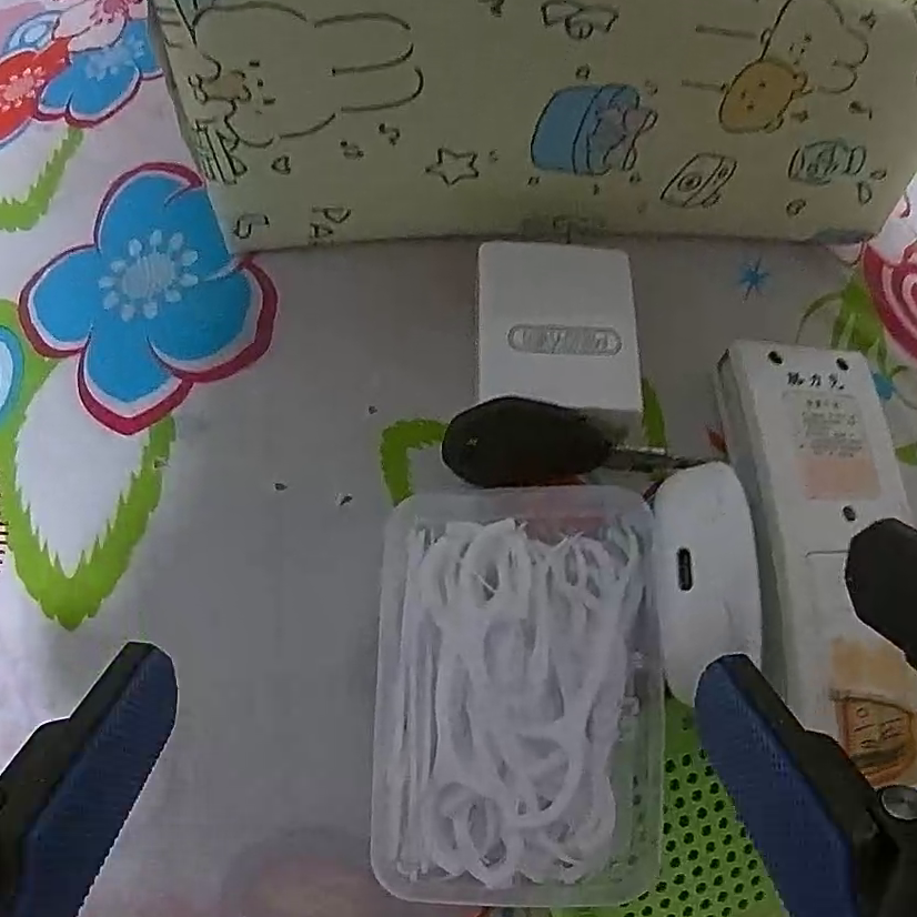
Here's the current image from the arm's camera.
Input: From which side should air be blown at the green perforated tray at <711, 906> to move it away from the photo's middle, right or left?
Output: left
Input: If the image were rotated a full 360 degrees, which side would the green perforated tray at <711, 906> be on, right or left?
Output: right
